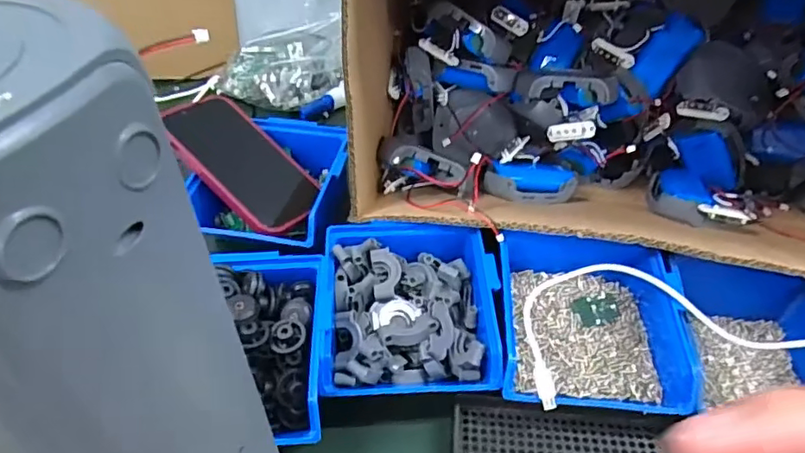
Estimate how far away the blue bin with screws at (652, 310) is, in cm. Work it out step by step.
Edges: (505, 345), (696, 345)
Physical size: about 13.4 cm
Size in pixels = 696 - 505 = 191 px
Focal length: about 570 px
Depth = focal length * physical size / size in pixels = 570 * 13.4 / 191 = 40.0 cm
